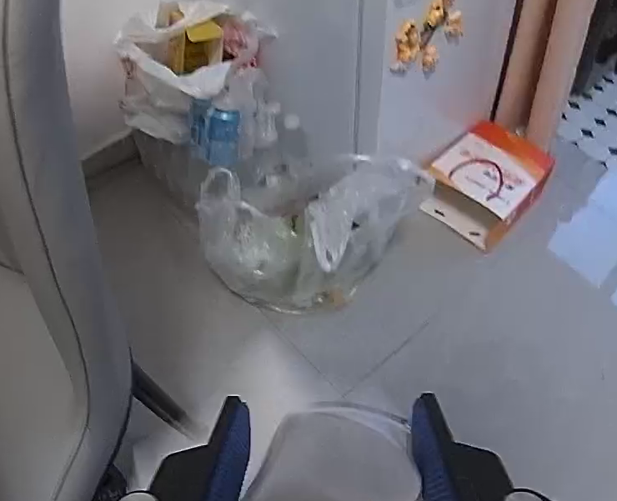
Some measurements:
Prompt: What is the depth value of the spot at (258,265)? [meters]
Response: 0.882 m.

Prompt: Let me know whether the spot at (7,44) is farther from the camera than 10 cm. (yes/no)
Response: Yes.

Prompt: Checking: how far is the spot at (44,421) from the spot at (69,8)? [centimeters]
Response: 87.2 cm.

